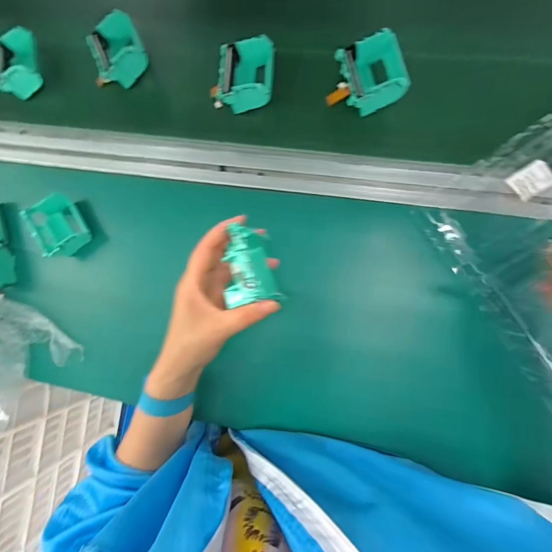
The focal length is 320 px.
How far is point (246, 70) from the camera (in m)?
0.368
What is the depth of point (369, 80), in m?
0.340
